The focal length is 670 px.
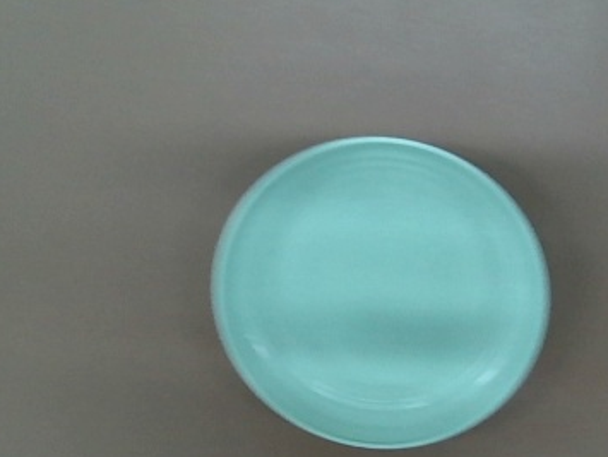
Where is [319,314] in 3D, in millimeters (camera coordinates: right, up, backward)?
(10, -55, -422)

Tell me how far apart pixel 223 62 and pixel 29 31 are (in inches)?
4.50

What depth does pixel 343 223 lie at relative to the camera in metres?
0.405

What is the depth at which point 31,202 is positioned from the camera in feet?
1.457

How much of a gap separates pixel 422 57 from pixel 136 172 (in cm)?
18.6

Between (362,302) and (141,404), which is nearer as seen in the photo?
(362,302)

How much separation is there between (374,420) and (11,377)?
0.256 m

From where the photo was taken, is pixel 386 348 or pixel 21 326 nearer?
pixel 386 348

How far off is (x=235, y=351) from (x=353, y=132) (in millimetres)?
152

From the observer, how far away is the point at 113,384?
46.8cm

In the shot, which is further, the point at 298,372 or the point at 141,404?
the point at 141,404

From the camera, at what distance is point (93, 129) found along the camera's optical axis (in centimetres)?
42.5

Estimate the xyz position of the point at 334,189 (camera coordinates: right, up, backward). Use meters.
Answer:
(0.019, 0.023, -0.400)

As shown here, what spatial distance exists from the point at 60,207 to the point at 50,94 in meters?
0.069

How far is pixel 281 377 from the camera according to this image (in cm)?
42.7

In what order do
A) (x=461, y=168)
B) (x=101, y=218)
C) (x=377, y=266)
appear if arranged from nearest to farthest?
(x=461, y=168) → (x=377, y=266) → (x=101, y=218)

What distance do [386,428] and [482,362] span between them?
0.076 m

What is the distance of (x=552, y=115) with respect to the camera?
0.373 metres

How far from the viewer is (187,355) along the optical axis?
452 mm

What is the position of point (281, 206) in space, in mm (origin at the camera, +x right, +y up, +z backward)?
(-12, 13, -402)

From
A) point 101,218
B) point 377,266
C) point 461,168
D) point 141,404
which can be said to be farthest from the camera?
point 141,404

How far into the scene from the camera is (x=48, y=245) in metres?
0.450

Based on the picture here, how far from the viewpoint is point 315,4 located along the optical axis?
0.383 metres
